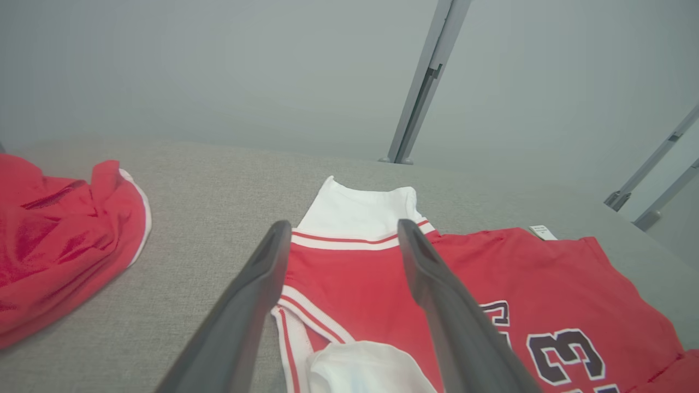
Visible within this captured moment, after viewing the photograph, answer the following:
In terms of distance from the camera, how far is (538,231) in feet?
1.198

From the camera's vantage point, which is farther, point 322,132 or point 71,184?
point 322,132

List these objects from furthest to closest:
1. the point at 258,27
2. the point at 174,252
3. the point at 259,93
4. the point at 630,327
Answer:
the point at 259,93 > the point at 258,27 > the point at 630,327 > the point at 174,252

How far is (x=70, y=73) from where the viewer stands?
497mm

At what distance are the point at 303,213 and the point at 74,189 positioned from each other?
0.705 feet

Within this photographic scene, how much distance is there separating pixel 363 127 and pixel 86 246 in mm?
614

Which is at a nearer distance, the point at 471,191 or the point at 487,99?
the point at 471,191

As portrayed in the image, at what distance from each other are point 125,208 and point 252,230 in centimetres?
11.1

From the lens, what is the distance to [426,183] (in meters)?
0.417

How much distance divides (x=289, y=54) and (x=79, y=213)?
48.7 centimetres

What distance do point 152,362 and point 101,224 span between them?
0.115 meters

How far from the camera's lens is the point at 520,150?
0.837 metres

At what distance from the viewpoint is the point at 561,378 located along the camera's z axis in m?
0.203

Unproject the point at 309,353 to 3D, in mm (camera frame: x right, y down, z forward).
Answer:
(-28, 99, 184)

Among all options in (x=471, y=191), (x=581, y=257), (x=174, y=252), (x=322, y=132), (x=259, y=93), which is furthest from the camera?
(x=322, y=132)

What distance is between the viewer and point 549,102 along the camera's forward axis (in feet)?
2.435

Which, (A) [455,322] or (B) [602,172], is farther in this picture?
(B) [602,172]

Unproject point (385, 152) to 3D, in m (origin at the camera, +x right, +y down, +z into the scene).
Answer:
(0.100, -0.163, 0.760)

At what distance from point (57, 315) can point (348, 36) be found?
61.8 cm

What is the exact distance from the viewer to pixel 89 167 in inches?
11.64

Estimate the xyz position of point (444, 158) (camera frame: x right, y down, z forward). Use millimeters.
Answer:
(288, -155, 813)

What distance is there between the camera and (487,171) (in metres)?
0.864

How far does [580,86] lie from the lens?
28.51 inches
